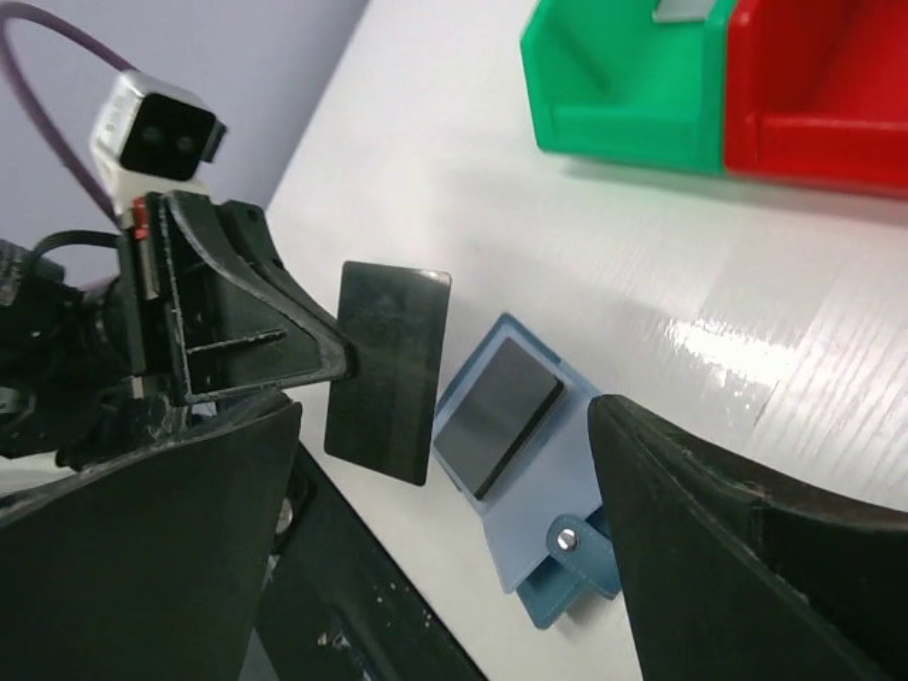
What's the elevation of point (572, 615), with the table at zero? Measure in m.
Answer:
0.000 meters
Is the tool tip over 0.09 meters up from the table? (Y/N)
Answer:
Y
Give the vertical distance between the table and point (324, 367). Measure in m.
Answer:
0.145 meters
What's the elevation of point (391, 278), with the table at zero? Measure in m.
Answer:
0.140 meters
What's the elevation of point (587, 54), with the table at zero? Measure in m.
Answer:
0.039 meters
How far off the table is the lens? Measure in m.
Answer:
0.272 meters
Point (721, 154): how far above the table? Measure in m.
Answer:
0.036 meters
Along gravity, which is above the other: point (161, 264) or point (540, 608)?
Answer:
point (161, 264)
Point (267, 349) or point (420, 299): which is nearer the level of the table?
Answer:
point (420, 299)
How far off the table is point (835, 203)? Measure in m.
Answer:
0.000 meters
